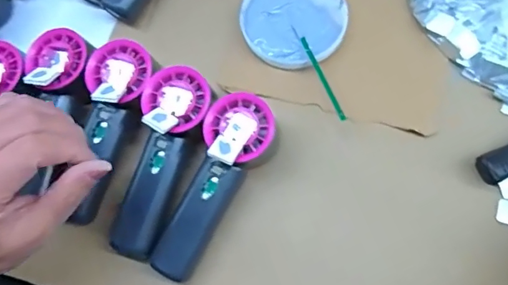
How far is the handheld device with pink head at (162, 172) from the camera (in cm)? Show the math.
Edges: (189, 66), (117, 252)
Real size ≈ 16.6 cm
Size in the image = √((189 - 117)² + (252 - 66)²) = 199 px
Focal length ≈ 470 px
Depth = focal length · real size / size in the image = 470 · 16.6 / 199 = 39.2 cm
